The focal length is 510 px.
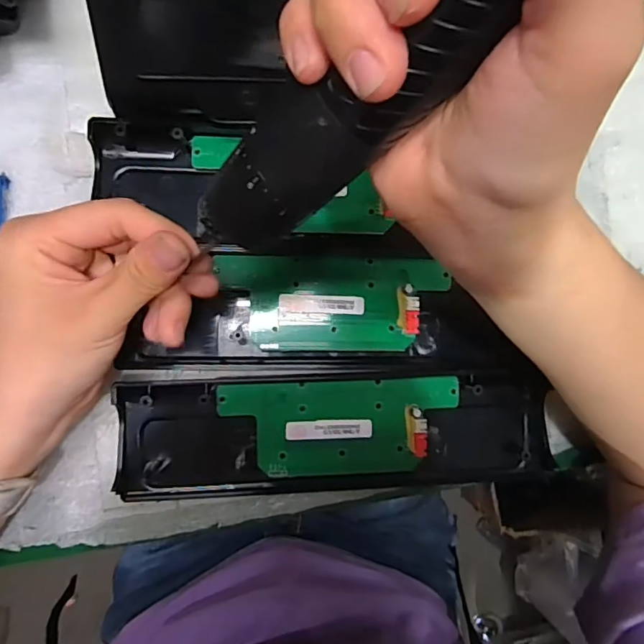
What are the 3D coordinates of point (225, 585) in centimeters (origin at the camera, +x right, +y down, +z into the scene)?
(-7.8, 21.2, 40.9)

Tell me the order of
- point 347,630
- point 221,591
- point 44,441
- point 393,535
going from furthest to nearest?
point 393,535
point 221,591
point 347,630
point 44,441

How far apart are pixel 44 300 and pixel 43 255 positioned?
0.018 metres

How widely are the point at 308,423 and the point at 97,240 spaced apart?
0.483 feet

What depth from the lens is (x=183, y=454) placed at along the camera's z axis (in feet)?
0.953

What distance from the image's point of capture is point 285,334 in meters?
0.290

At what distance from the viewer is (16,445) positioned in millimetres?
221

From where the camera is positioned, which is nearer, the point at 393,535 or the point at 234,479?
the point at 234,479

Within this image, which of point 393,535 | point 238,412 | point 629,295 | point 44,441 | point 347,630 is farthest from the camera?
point 393,535

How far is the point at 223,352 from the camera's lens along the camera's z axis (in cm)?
29.6

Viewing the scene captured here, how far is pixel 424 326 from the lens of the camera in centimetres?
30.7

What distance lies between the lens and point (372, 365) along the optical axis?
30.4cm

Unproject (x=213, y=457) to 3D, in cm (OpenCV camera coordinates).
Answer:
(-6.3, 7.8, 29.2)

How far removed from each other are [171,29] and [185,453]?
0.221 m

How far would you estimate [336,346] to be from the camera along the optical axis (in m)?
0.297

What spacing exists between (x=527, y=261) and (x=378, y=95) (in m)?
0.072

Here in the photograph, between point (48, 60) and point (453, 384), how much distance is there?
303mm

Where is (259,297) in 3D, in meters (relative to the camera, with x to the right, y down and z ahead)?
(-0.036, -0.014, 0.289)

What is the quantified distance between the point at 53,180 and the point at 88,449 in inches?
6.04

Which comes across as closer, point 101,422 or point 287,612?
point 101,422

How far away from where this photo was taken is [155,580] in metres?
0.438

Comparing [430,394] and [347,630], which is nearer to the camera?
[430,394]

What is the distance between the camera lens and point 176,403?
0.955 feet
